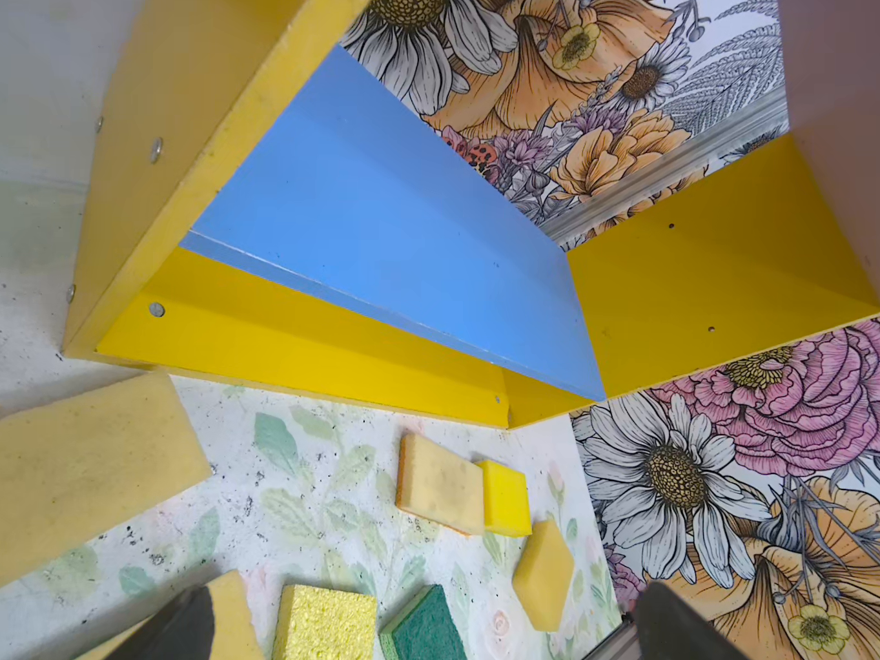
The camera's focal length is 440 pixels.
TCP to the green sponge at (423, 648) along tool axis = 16.2 cm.
range to the small bright yellow sponge at (509, 519) = 50.6 cm.
jaw alignment to the green sponge at (423, 648) = 0.0 cm to the left, then 27.0 cm down.
the small bright yellow sponge at (509, 519) side relative to gripper (left/right) = Right.
